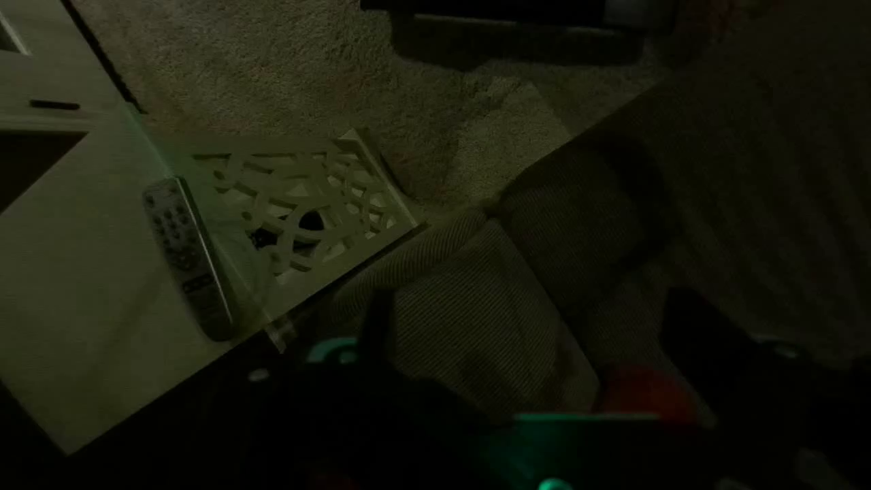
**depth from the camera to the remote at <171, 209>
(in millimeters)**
about 475 mm

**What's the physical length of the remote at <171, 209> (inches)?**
about 6.4 in

